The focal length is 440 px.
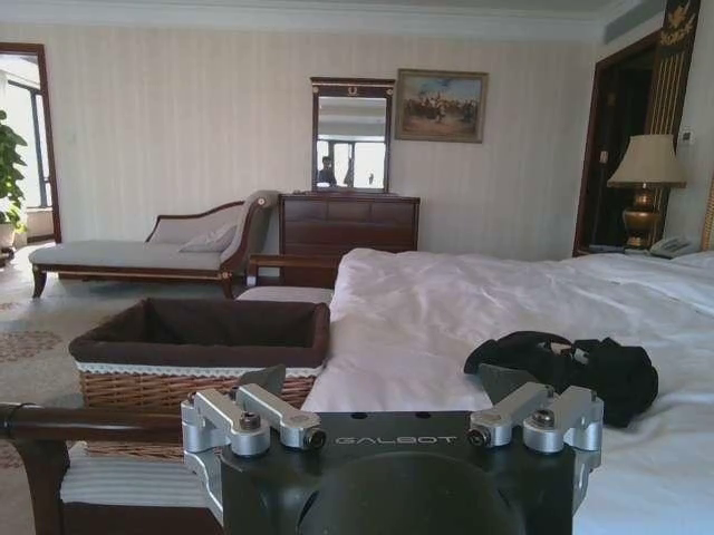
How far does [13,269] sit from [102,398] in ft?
14.905

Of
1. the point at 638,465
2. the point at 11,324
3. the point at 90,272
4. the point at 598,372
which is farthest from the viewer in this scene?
the point at 90,272

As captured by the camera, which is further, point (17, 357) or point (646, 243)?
point (646, 243)

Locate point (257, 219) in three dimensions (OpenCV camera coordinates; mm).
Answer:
(-765, -411, 3305)

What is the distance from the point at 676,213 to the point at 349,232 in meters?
2.208

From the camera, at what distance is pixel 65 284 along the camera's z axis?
3683 mm

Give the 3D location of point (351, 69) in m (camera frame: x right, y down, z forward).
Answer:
(-0.059, -1.733, 3.715)

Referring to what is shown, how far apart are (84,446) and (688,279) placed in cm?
165.6

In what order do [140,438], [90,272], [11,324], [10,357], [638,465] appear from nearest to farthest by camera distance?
[638,465], [140,438], [10,357], [11,324], [90,272]

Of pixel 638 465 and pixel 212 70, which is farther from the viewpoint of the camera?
pixel 212 70

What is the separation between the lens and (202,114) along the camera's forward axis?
147.61 inches

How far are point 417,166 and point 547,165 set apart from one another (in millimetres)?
1154

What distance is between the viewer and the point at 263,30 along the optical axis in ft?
11.955

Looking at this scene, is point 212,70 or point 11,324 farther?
point 212,70

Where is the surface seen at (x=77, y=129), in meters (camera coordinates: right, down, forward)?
(-2.419, -1.238, 3.747)

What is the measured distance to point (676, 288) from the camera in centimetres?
134.5

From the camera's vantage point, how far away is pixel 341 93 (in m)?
3.710

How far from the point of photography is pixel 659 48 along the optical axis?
291.8 cm

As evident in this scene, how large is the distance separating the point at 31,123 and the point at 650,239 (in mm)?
5332

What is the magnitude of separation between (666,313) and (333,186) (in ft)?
9.929

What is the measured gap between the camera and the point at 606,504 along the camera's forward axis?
18.78 inches

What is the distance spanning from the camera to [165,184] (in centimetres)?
384.2

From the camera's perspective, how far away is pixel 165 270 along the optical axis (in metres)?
3.226
